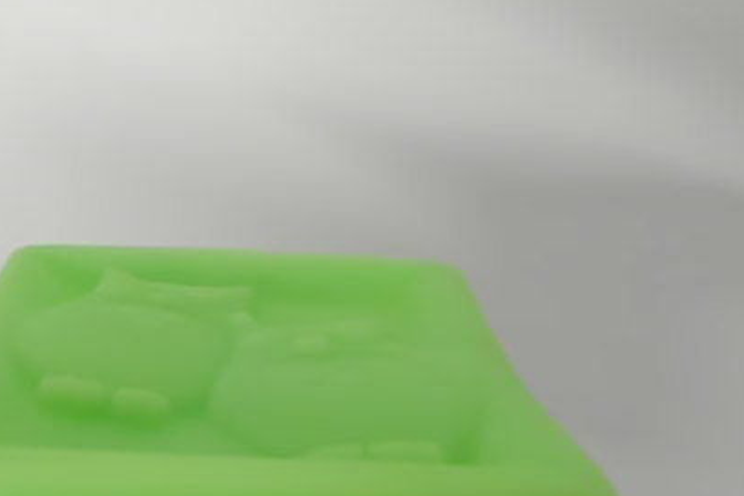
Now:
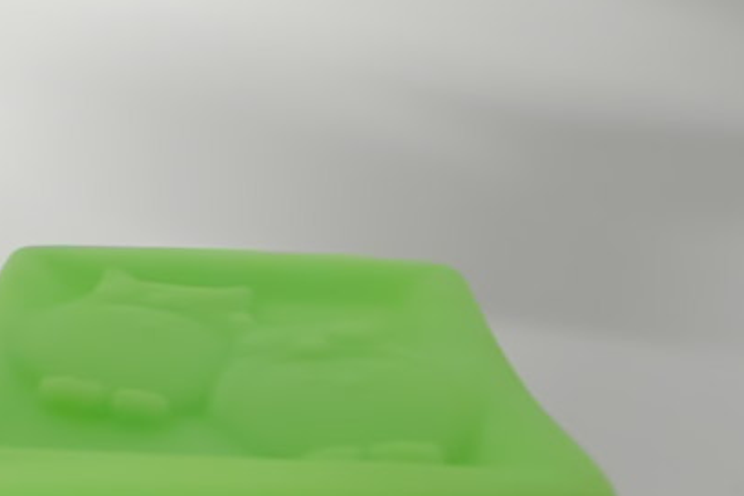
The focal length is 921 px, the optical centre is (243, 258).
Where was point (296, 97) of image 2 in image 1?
out of view
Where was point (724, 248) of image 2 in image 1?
[423, 229]
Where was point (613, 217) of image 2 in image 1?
[299, 182]
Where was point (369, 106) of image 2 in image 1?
[17, 25]
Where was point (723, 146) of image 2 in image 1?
[421, 110]
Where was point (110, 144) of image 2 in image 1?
out of view
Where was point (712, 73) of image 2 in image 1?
[409, 24]
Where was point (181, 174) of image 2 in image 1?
out of view
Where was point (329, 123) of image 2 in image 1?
out of view
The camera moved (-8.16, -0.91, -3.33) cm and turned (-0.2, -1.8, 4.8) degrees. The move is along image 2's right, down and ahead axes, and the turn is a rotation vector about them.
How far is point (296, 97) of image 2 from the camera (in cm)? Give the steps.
Same point in image 1: out of view, so can't triangulate
Estimated depth ≈ 24.2 cm
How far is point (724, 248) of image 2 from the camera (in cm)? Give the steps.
Same point in image 1: (423, 229)
Lens distortion: small
With the camera's turn undone = (423, 229) rotated by (0.2, 1.8, -4.8) degrees = (450, 209)
Shift in x = 450 − 724 = -274 px
Pixels from centre = 450 − 243 = 207 px
Depth = (focal length × move right − pixels from centre × move ahead) ÷ shift = (921 × (-8.16) − 207 × (-3.33)) ÷ (-274) = (-7515.36 − (-689.31)) ÷ (-274) = -6826.05 ÷ (-274) = 24.9 cm
